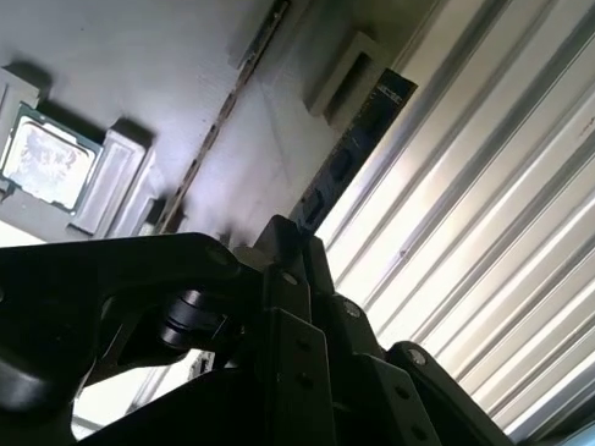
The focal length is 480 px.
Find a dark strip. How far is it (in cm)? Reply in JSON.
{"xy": [353, 149], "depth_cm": 14.1}
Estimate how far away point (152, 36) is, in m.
0.194
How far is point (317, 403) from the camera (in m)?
0.077
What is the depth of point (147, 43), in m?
0.195
